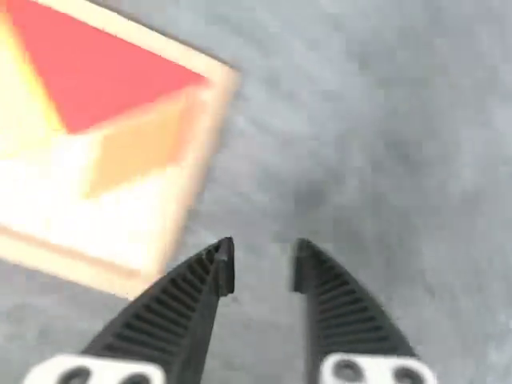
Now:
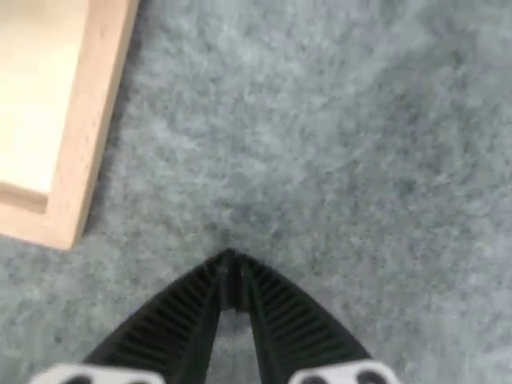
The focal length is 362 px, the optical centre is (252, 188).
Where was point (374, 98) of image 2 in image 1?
[333, 226]
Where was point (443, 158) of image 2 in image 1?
[372, 263]
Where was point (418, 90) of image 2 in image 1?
[357, 224]
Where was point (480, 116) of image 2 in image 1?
[392, 241]
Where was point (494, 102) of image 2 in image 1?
[400, 234]
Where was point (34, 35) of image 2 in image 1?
[153, 177]
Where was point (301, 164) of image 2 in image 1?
[290, 260]
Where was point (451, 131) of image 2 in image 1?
[376, 248]
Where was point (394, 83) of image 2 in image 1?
[344, 219]
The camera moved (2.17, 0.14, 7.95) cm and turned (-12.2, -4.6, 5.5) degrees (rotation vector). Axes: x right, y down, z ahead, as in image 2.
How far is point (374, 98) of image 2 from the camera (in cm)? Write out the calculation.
Same point in image 1: (333, 226)
Lens distortion: small
Corrected for the turn = (333, 226) rotated by (12.2, 4.6, -5.5) degrees = (364, 139)
Disparity in y = 139 - 98 = 41 px
Pixels from centre = 139 - 188 = -49 px
Depth = (focal length * move down - pixels from centre * move ahead) / disparity = (362 * 0.14 - (-49) * 7.95) / 41 = (50.68 - (-389.55)) / 41 = 440.23 / 41 = 10.7 cm
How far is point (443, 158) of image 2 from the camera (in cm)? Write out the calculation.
Same point in image 1: (372, 263)
Lens distortion: small
Corrected for the turn = (372, 263) rotated by (12.2, 4.6, -5.5) degrees = (406, 173)
Disparity in x = 406 - 443 = -37 px
Pixels from centre = 406 - 252 = 154 px
Depth = (focal length * move right - pixels from centre * move ahead) / disparity = (362 * 2.17 - 154 * 7.95) / (-37) = (785.54 - 1224.3) / (-37) = -438.76 / (-37) = 11.9 cm
